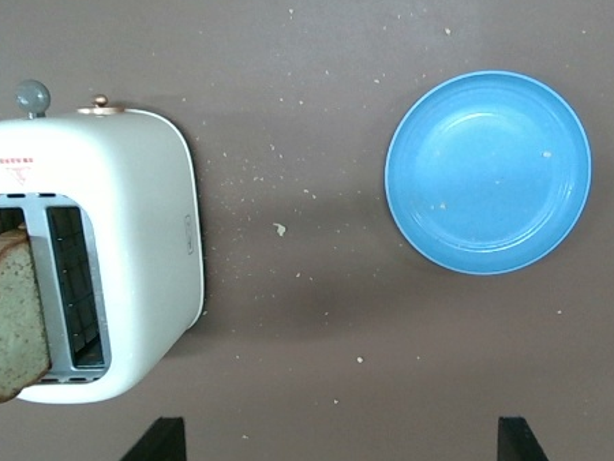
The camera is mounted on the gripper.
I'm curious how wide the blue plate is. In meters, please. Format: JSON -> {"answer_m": 0.198}
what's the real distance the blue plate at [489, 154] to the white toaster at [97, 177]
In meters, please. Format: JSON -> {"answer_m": 0.345}
